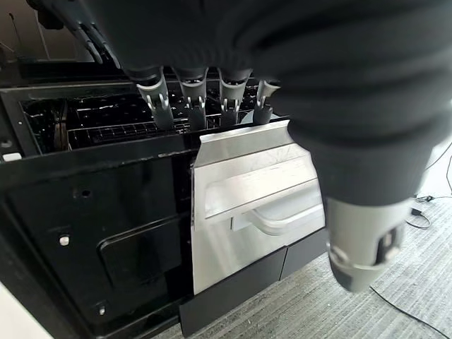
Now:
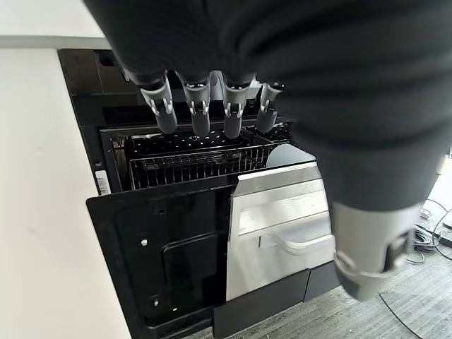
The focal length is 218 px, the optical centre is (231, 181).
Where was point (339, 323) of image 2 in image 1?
[317, 299]
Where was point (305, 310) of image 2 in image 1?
[285, 288]
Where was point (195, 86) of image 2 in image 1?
on the gripper
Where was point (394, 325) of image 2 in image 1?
[368, 295]
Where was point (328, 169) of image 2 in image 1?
on the gripper
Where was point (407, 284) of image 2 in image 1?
hidden
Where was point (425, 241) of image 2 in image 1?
hidden
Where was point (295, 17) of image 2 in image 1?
on the gripper
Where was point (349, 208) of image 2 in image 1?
on the gripper
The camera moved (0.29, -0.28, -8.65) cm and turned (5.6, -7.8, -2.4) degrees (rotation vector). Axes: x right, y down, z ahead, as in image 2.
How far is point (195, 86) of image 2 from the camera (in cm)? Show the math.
Match in image 1: it moves with the camera, so can't triangulate
Depth ≈ 13.4 cm
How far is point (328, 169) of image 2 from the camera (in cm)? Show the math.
Match in image 1: it moves with the camera, so can't triangulate
Depth ≈ 6.7 cm
